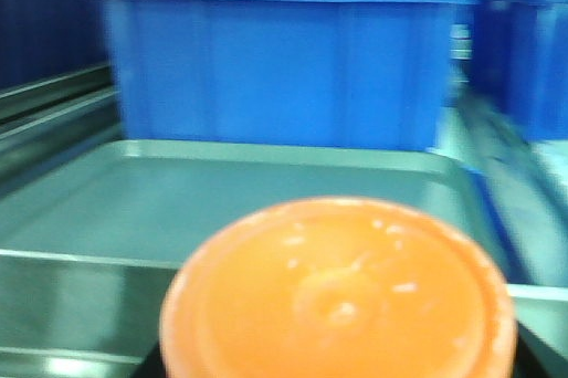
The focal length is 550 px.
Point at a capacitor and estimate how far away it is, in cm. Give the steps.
Position in the image: (339, 322)
Endpoints: (160, 342), (516, 342)
Size in the image = 516 - 160 = 356 px
Actual size ≈ 5.2 cm
Distance = focal length * actual size / size in the image = 550 * 5.2 / 356 = 8.0 cm
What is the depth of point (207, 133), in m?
0.54
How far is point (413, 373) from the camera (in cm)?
7.1
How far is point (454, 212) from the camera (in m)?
0.44
